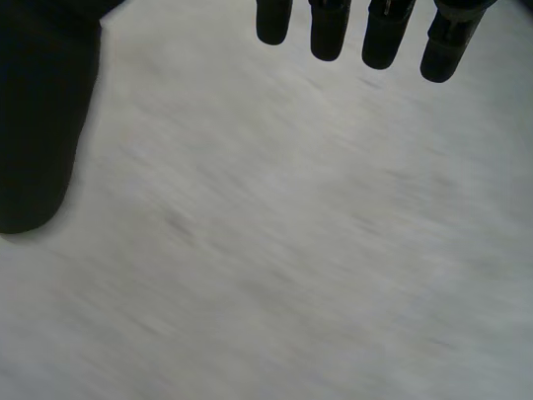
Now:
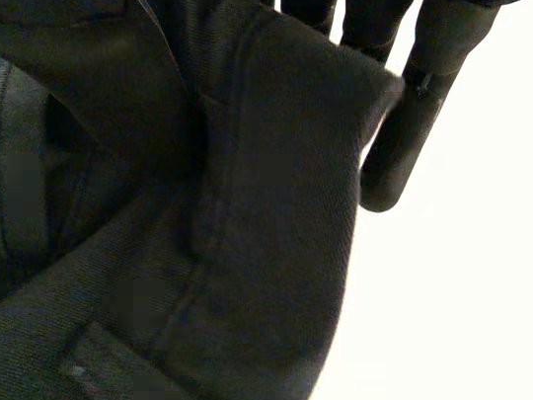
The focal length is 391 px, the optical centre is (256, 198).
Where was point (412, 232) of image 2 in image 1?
[206, 155]
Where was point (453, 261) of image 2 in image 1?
[231, 188]
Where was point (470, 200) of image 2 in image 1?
[266, 145]
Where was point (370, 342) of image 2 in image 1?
[129, 232]
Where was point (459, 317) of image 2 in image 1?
[216, 232]
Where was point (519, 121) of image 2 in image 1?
[331, 100]
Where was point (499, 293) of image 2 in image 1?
[258, 223]
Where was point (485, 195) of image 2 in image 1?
[280, 145]
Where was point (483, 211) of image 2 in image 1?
[272, 158]
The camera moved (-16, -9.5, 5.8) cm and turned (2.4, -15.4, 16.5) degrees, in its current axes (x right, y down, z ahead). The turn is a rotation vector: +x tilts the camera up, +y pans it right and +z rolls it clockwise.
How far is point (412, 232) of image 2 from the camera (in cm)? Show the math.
In image 1: (206, 155)
Lens distortion: small
Without the rotation = (206, 155) rotated by (-2.4, 15.4, -16.5) degrees = (302, 172)
Shift in x = 302 - 412 = -110 px
Pixels from centre = 302 - 256 = 46 px
Depth = (focal length · move right - pixels from centre · move ahead) / shift = (391 · (-16) - 46 · 5.8) / (-110) = (-6256 - 266.8) / (-110) = -6522.8 / (-110) = 59.3 cm
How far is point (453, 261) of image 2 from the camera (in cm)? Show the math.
In image 1: (231, 188)
Lens distortion: small
Without the rotation = (231, 188) rotated by (-2.4, 15.4, -16.5) degrees = (336, 197)
Shift in x = 336 - 453 = -117 px
Pixels from centre = 336 - 256 = 80 px
Depth = (focal length · move right - pixels from centre · move ahead) / shift = (391 · (-16) - 80 · 5.8) / (-117) = (-6256 - 464) / (-117) = -6720 / (-117) = 57.4 cm
